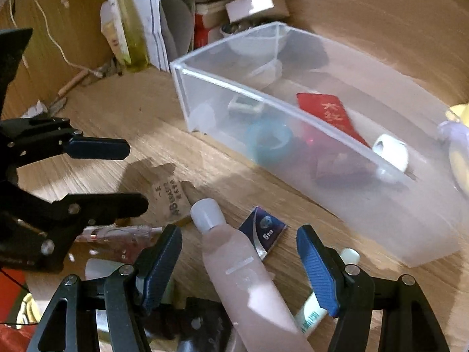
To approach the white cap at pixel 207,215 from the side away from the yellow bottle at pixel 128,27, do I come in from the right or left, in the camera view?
right
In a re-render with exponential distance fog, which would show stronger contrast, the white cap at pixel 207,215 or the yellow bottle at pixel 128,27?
the white cap
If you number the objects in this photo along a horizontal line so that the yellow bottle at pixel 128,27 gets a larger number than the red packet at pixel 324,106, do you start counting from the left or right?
right
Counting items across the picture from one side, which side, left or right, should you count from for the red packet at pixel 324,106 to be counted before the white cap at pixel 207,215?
right
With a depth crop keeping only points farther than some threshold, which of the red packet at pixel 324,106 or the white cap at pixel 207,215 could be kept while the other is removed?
the red packet
